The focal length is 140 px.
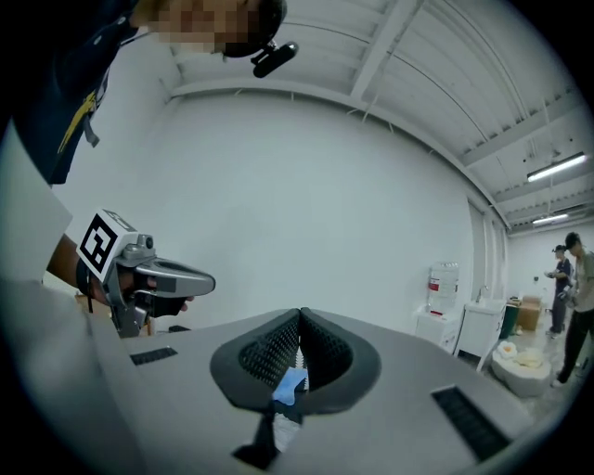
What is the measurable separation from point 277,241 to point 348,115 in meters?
1.80

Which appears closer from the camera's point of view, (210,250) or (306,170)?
(210,250)

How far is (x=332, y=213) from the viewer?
1.02 meters

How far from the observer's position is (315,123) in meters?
1.23

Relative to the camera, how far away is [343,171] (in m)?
1.12

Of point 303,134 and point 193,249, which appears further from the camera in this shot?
point 303,134

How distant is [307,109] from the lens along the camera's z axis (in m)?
1.28

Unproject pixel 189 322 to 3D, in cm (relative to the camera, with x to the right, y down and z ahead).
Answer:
(-71.2, 55.2, 72.0)

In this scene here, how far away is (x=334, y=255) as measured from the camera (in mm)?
950

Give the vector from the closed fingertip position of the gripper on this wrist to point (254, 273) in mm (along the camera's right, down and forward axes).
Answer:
(-260, 162, 750)

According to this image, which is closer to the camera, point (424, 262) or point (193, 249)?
point (193, 249)

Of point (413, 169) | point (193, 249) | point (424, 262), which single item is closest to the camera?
point (193, 249)

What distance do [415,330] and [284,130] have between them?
219.8cm

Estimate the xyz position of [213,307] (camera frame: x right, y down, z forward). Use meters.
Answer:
(-0.530, 0.436, 0.772)

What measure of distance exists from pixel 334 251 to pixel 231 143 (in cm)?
126.3

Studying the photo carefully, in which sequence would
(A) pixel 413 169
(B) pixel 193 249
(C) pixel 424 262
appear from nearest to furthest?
(B) pixel 193 249 → (C) pixel 424 262 → (A) pixel 413 169

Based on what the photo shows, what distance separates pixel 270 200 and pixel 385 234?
3.106 feet

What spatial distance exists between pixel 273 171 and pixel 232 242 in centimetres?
62.2

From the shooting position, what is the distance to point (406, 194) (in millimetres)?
1187

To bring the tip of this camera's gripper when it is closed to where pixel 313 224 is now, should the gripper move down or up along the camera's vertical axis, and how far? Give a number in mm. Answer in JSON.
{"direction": "up", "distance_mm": 160}

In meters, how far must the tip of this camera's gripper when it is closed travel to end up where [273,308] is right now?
0.82

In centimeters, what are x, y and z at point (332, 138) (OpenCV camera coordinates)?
(35.4, -100.2, 120.7)

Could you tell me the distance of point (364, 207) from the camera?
3.514 ft

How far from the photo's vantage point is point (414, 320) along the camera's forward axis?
90.9 cm

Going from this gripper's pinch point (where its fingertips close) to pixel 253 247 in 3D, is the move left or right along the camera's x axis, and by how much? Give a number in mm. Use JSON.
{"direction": "left", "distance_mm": 273}

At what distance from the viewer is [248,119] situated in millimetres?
1134

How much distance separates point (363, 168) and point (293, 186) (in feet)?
2.34
